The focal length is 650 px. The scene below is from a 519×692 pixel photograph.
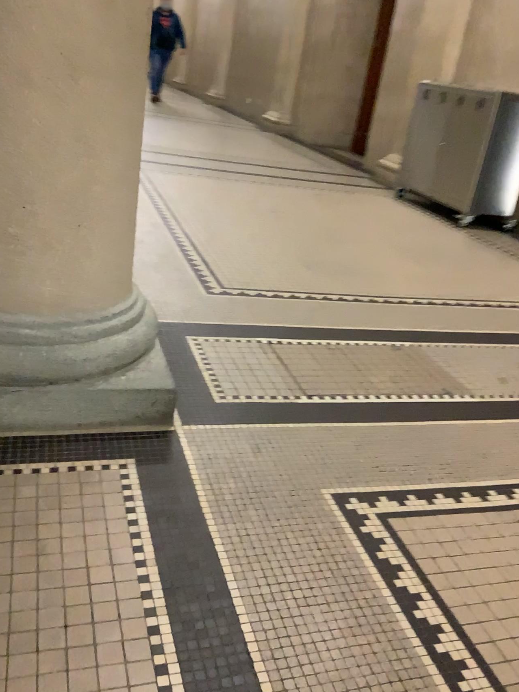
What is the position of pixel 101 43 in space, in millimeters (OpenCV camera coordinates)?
(-349, -668, 1419)

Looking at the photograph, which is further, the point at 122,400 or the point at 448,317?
the point at 448,317

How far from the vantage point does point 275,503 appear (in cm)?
150

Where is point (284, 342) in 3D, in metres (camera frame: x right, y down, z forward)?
(0.09, -0.01, 2.39)

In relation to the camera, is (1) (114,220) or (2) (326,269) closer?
(1) (114,220)

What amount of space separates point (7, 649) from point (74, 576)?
177mm

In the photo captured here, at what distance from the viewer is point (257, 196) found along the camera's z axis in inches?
190

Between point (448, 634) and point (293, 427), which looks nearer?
point (448, 634)

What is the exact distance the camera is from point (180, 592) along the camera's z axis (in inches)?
47.6

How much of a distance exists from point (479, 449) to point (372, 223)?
3.07m

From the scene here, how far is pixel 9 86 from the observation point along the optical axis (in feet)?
4.52

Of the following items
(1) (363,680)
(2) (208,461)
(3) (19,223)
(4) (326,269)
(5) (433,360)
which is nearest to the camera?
(1) (363,680)

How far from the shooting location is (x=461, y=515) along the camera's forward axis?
157cm

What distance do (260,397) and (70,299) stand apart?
64 cm

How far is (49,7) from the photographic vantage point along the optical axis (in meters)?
1.34

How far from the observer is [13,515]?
133cm

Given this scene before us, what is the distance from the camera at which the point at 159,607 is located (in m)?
1.16

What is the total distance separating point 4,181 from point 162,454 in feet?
2.42

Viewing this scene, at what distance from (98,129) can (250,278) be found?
157 centimetres

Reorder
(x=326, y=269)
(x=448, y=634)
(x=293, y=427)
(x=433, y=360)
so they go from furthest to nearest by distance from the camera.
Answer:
(x=326, y=269) → (x=433, y=360) → (x=293, y=427) → (x=448, y=634)

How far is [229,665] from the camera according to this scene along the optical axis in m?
1.08

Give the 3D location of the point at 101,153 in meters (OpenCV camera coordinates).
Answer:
(-0.38, -0.46, 1.54)

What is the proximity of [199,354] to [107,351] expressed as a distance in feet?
1.72
